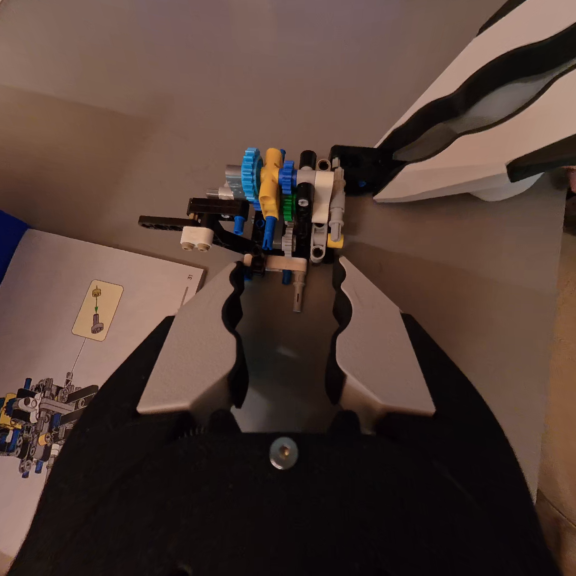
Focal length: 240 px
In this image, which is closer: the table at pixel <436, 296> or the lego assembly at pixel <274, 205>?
the lego assembly
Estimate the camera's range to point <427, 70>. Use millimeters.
approx. 179 mm
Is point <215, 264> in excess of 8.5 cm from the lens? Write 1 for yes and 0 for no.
1
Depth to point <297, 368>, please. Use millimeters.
approx. 141 mm
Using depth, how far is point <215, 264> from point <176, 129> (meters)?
approx. 0.112 m
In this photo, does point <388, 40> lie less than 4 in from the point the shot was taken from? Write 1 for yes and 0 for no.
0
